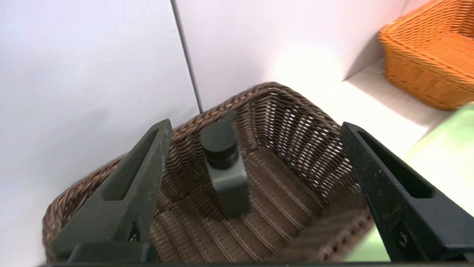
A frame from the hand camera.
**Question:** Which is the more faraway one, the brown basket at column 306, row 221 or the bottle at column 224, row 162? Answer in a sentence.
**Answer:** Out of the brown basket at column 306, row 221 and the bottle at column 224, row 162, the one further from the camera is the brown basket.

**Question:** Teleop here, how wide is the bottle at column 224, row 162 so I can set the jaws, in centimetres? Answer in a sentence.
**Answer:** The true width of the bottle at column 224, row 162 is 3.5 centimetres.

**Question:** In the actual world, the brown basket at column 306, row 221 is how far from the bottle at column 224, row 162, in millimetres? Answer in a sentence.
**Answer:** In the real scene, the brown basket at column 306, row 221 and the bottle at column 224, row 162 are separated by 150 millimetres, point to point.

